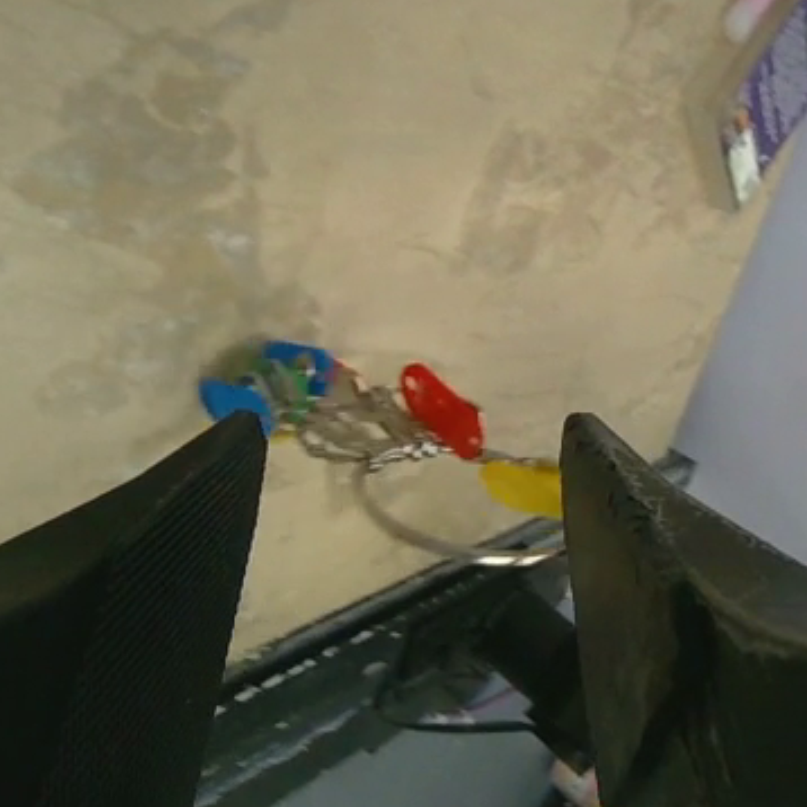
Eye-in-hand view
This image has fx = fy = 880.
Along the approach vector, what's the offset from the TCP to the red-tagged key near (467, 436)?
9.7 cm
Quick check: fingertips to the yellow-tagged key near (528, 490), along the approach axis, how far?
7.1 cm
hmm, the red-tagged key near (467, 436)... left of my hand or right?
Right
